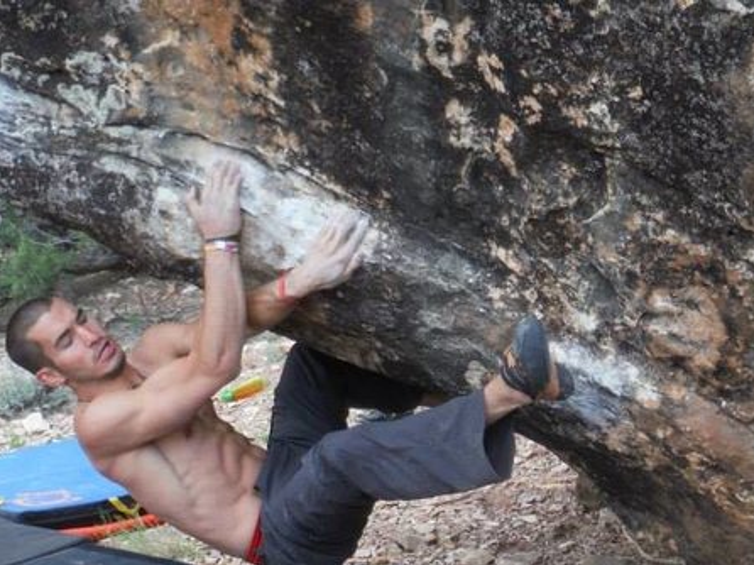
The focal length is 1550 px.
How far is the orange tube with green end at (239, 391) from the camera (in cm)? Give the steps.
Edges: (217, 398), (267, 382)
True span ≈ 24.2 cm
Apparent span = √((267 - 217)² + (398 - 382)²) = 52 px
Depth = focal length · true span / apparent span = 1550 · 24.2 / 52 = 721.3 cm
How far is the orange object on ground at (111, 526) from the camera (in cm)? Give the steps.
Edges: (67, 534), (158, 517)
True span ≈ 33.4 cm
Apparent span = √((158 - 67)² + (534 - 517)²) = 93 px
Depth = focal length · true span / apparent span = 1550 · 33.4 / 93 = 556.7 cm
